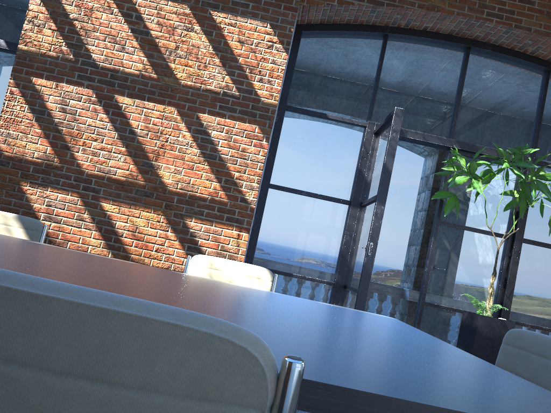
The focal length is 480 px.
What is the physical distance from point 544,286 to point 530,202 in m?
1.05

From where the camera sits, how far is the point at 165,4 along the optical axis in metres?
4.41

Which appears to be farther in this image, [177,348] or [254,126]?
[254,126]

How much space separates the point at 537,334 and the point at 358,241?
9.46ft

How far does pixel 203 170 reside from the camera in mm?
4328

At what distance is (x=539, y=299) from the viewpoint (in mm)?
4826

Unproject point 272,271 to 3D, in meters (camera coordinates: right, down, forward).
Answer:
(-0.03, 0.45, 4.73)

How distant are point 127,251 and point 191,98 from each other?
1.51 m

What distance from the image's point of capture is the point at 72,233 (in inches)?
168

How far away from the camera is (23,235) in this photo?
2.85 m

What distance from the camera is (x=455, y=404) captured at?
814 millimetres

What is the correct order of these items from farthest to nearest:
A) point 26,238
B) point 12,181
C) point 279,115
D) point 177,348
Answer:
point 279,115
point 12,181
point 26,238
point 177,348

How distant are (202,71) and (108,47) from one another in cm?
89

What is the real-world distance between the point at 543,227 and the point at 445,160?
1.20 meters

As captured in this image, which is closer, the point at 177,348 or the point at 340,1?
the point at 177,348

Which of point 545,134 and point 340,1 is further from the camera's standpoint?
point 545,134

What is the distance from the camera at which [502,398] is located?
955 millimetres

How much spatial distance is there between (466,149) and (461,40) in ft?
3.70

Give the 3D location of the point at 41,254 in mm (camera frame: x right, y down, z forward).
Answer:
(-933, 116, 1903)

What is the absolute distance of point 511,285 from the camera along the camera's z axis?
15.6 feet

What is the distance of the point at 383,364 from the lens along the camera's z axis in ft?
3.48

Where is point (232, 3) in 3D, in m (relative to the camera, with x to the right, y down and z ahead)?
(-0.40, -2.07, 4.43)

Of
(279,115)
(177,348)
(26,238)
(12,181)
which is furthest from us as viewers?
(279,115)
